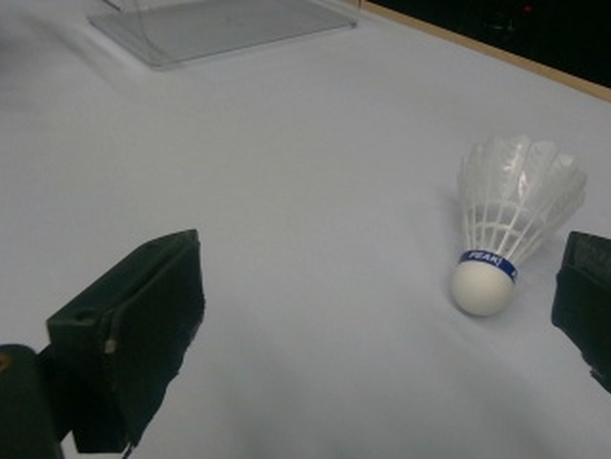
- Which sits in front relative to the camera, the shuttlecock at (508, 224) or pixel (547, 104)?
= shuttlecock at (508, 224)
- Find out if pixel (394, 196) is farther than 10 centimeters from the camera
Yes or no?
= yes
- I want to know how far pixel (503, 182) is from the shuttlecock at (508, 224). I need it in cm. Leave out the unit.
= 2.0
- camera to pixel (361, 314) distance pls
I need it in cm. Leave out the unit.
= 18.1
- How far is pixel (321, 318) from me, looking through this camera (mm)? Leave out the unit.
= 179
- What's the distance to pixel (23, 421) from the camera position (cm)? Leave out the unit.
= 5.3
